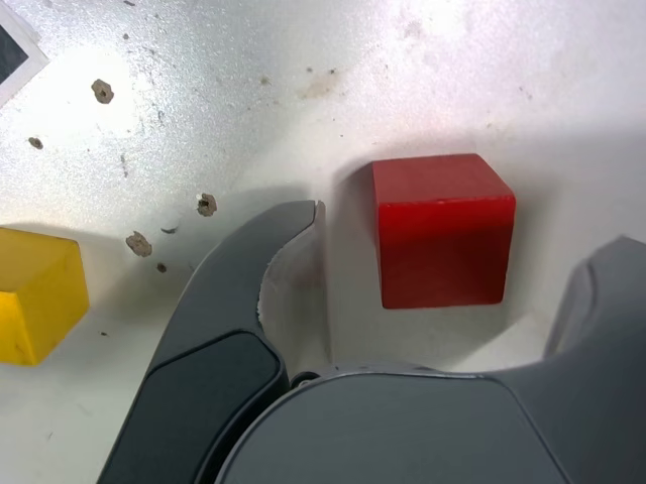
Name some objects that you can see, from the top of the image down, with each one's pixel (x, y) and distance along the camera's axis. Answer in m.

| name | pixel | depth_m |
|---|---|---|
| red cube | [445, 223] | 0.115 |
| yellow cube | [43, 294] | 0.160 |

